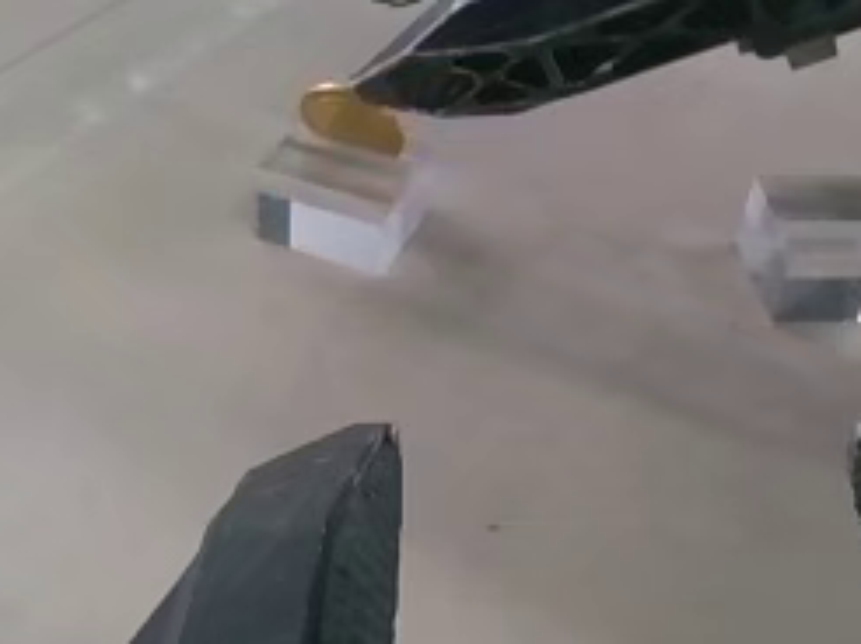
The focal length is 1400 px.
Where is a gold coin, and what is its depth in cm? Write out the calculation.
Position in the image: (334, 106)
Edge pixels: (302, 101), (405, 135)
Apparent size = sqrt((405 - 302)^2 + (135 - 101)^2) = 108 px
Physical size: about 2.3 cm
Distance from the camera = focal length * physical size / apparent size = 1400 * 2.3 / 108 = 29.8 cm
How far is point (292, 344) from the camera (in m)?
0.27
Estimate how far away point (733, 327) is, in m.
0.29
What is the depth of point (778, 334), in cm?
28.7
